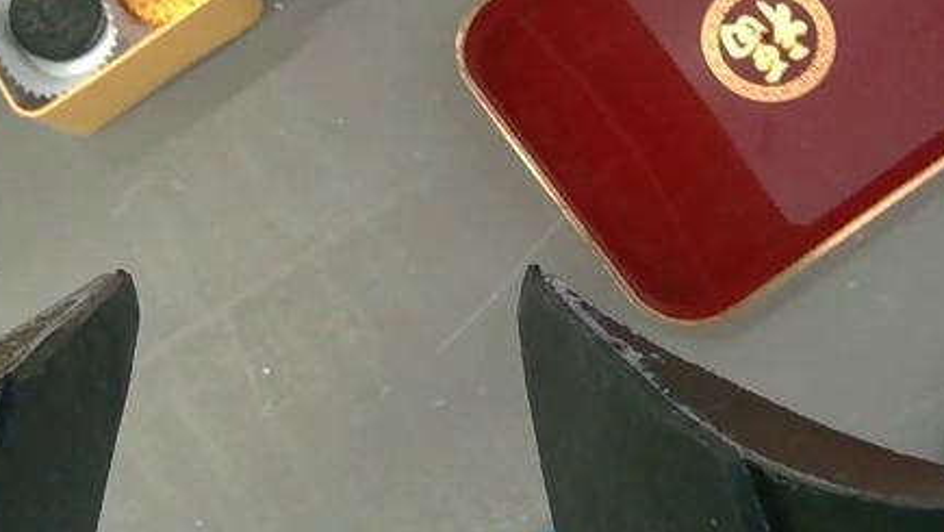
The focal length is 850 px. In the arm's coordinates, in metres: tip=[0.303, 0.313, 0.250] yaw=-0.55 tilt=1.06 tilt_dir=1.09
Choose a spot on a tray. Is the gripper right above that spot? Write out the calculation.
Tray: pixel (751, 135)
Going straight down, the gripper lands at: (395, 315)
Offset right in the picture: about 0.155 m
Offset up in the picture: about 0.076 m
Picture right, in the arm's axes = (cos(yaw), sin(yaw)) = (cos(-0.55), sin(-0.55)) = (0.853, -0.523)
Picture up, in the arm's axes = (-sin(yaw), cos(yaw)) = (0.523, 0.853)
Move = offset right * picture right + offset up * picture up = 0.155 * (0.853, -0.523) + 0.076 * (0.523, 0.853) = (0.172, -0.016) m
Goal = tip + move = (0.303, 0.313) + (0.172, -0.016) = (0.475, 0.297) m
Distance to move = sqrt(0.172^2 + (-0.016)^2) = 0.173 m
Lined up (within 0.02 m)? 0.173 >= 0.02, so no
